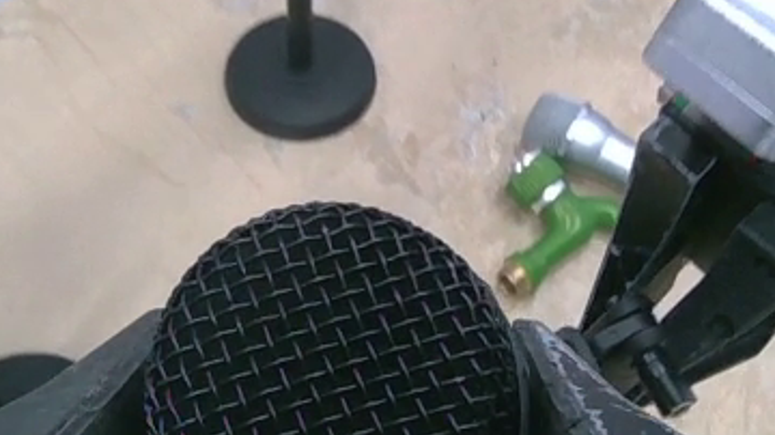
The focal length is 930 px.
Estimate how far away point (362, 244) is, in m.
0.12
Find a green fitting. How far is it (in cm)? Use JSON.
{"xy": [575, 216], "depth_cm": 61.6}
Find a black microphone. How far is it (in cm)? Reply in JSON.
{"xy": [334, 380], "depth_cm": 11.3}
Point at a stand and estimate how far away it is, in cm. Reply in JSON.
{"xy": [298, 67], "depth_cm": 66.6}
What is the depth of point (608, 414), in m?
0.10
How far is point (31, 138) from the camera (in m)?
0.64
